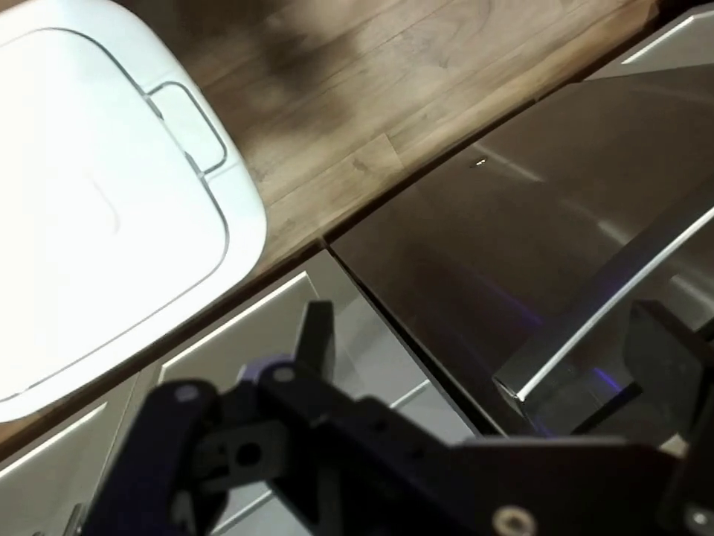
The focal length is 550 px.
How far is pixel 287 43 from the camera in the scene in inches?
41.04

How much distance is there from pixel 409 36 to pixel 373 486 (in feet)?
3.681

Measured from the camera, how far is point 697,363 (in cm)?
12.3

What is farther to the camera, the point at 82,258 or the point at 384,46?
the point at 384,46

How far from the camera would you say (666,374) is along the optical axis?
0.137m

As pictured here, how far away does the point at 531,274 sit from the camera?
0.555 m

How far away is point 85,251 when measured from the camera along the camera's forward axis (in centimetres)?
53.2

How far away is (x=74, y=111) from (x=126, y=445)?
19.17 inches

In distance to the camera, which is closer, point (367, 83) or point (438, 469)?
point (438, 469)

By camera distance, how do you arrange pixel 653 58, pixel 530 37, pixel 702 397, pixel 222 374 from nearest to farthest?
pixel 702 397 < pixel 222 374 < pixel 653 58 < pixel 530 37

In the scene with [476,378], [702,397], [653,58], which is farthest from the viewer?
[653,58]

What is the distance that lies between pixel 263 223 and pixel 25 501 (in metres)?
0.439

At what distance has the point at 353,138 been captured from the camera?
1109 mm

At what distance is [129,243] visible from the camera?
539 millimetres

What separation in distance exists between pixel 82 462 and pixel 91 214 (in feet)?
1.043

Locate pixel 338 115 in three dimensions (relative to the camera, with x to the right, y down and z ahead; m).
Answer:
(-0.036, -0.305, 1.092)

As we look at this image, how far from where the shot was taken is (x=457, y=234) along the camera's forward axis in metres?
0.731

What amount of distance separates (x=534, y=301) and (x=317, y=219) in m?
0.673

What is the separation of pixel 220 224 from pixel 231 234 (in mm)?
14

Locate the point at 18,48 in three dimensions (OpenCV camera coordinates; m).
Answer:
(-0.288, -0.187, 0.481)

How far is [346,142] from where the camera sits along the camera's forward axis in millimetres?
1107

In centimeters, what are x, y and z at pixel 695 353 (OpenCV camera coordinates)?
(7.9, 2.0, 12.5)

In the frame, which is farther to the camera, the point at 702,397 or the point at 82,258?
the point at 82,258
